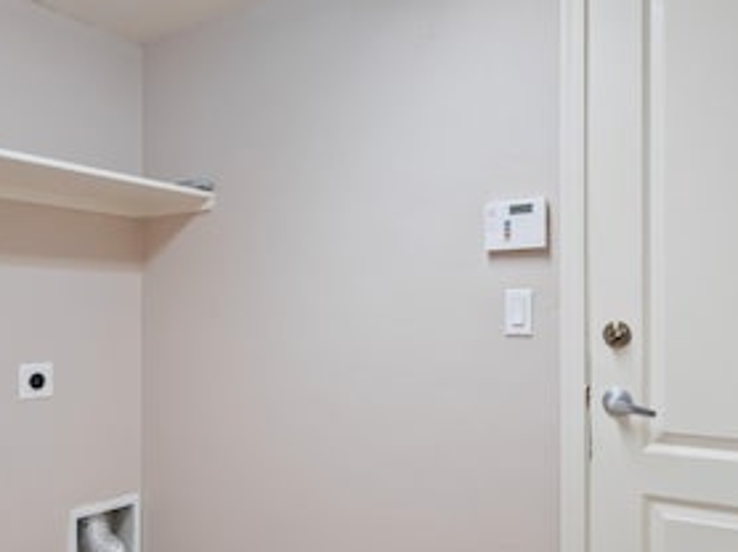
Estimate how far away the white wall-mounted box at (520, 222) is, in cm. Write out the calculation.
Endpoints: (483, 225), (548, 225)
True size ≈ 17.4 cm
Size in pixels = 548 − 483 = 65 px
Focal length ≈ 670 px
Depth = focal length × true size / size in pixels = 670 × 17.4 / 65 = 179.4 cm
